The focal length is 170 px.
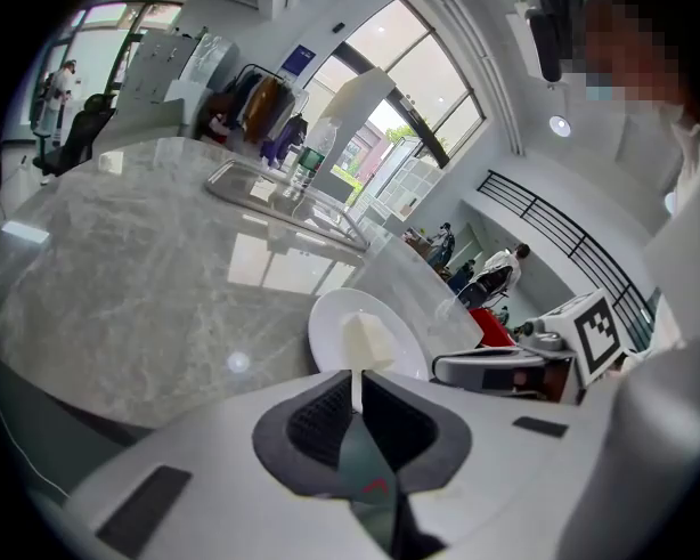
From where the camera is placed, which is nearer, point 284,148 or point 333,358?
point 333,358

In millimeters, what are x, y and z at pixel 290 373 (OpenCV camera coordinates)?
(-43, 67, 111)

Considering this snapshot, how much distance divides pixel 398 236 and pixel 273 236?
309.0 cm

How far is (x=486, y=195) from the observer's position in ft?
11.527

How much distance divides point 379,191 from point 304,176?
3.544 m

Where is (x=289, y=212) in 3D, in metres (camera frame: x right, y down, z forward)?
(-0.116, -0.128, 0.305)

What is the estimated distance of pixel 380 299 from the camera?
0.270 m

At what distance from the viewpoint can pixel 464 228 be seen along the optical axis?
4.904 metres

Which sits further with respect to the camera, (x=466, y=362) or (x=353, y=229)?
(x=353, y=229)

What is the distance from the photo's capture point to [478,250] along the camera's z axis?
5492 millimetres

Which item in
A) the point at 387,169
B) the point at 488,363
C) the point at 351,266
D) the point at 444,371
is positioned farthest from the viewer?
the point at 387,169

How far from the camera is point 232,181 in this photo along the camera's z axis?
0.853 ft

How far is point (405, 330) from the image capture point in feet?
0.724

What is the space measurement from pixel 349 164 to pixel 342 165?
6.38 inches

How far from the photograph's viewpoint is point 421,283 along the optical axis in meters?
0.507

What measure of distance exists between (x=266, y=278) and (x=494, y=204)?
5222 mm

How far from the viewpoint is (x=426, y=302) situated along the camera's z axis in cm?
40.5

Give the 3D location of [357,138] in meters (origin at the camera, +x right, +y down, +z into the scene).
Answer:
(0.128, -2.906, 2.939)

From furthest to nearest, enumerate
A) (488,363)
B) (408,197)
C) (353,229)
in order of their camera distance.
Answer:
(408,197)
(353,229)
(488,363)

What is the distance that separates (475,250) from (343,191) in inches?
240.44

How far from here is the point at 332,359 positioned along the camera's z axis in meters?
0.136

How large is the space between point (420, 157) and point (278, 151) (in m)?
3.089

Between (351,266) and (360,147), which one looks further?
(360,147)
